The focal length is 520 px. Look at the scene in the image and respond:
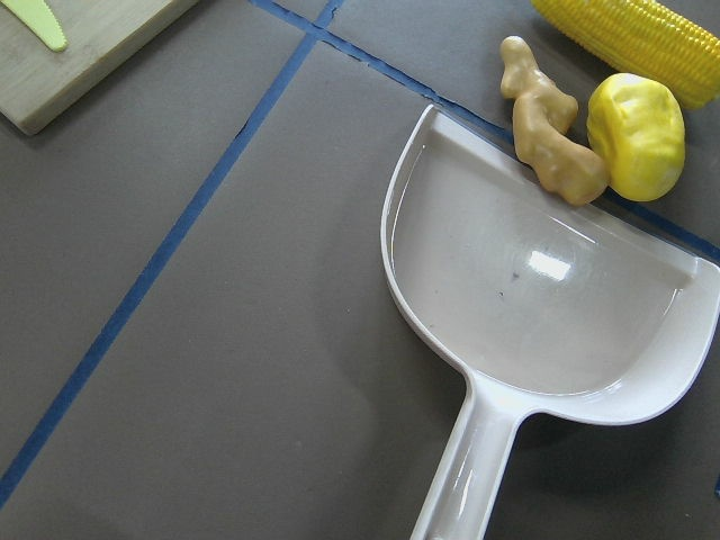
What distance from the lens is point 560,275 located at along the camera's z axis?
361 millimetres

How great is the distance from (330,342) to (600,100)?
0.249 m

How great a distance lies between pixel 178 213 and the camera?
13.55 inches

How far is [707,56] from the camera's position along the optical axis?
0.355 m

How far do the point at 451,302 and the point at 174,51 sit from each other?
0.262 meters

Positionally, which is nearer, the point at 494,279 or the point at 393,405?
the point at 393,405

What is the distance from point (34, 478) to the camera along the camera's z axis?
301 millimetres

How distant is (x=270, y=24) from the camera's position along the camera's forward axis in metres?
0.384

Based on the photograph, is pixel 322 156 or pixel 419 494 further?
pixel 322 156

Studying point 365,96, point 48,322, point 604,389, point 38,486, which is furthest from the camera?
point 365,96

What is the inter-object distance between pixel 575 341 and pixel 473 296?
0.075 m

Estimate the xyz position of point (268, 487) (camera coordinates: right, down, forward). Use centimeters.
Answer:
(-5.5, 12.8, 31.3)

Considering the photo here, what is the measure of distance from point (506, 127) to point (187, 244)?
0.790 ft

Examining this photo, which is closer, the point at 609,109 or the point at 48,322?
the point at 48,322

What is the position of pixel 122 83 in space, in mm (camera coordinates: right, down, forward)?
(-164, -130, 360)

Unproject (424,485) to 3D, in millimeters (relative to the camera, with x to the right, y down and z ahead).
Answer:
(40, 131, 323)

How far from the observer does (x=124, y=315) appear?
1.071 ft

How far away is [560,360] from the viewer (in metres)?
0.347

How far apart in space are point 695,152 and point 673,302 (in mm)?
123

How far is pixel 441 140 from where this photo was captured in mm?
367

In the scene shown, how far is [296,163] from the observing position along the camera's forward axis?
14.20 inches

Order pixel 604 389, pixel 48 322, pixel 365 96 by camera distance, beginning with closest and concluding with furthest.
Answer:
pixel 48 322 < pixel 604 389 < pixel 365 96

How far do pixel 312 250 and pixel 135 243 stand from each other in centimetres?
11.3
